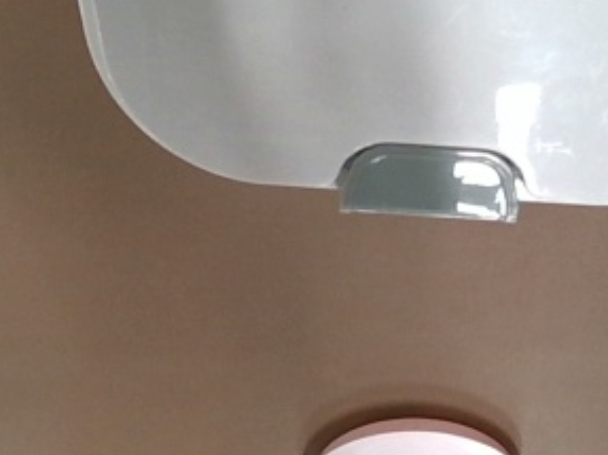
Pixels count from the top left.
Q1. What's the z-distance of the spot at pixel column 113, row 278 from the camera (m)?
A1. Maybe 0.555 m.

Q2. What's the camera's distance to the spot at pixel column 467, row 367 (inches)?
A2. It's about 23.1 in away.

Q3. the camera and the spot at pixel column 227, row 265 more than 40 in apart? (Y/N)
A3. N.

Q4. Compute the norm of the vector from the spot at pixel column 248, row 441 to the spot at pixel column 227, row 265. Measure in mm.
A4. The distance is about 194 mm.

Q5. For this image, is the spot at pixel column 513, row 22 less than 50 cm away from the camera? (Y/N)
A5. Y.

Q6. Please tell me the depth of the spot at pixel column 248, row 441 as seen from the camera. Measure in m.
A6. It's roughly 0.665 m from the lens.

